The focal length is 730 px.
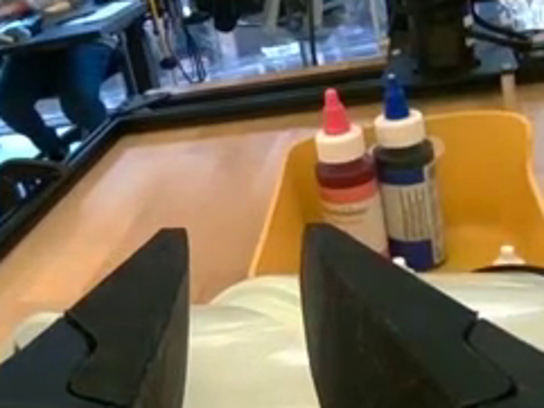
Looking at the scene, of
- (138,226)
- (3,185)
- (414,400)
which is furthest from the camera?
(3,185)

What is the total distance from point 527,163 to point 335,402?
403mm

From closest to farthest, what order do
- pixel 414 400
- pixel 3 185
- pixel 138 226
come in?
pixel 414 400
pixel 138 226
pixel 3 185

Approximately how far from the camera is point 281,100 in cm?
85.0

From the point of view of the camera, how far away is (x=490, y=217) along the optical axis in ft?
1.664

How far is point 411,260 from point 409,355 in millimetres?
411

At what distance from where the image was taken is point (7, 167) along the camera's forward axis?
0.745 metres

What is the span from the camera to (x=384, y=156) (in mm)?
452

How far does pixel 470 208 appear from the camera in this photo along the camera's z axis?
0.511 meters

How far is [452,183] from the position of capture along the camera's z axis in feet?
1.668

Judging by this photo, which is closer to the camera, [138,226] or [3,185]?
[138,226]

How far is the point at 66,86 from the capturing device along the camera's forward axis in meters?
3.004

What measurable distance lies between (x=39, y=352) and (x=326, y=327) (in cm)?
4.3

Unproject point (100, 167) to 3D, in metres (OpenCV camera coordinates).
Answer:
(-0.192, -0.040, 0.796)

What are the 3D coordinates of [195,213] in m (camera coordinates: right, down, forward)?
(-0.070, 0.007, 0.651)

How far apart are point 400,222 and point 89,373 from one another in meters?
0.411

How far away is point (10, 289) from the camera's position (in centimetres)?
57.2

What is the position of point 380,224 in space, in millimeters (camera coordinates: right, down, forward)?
(65, 12, 469)

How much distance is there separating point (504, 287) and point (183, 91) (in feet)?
2.497

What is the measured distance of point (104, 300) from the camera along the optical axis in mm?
81

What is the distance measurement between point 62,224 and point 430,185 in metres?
0.363

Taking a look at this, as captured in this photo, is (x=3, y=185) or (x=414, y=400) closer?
(x=414, y=400)
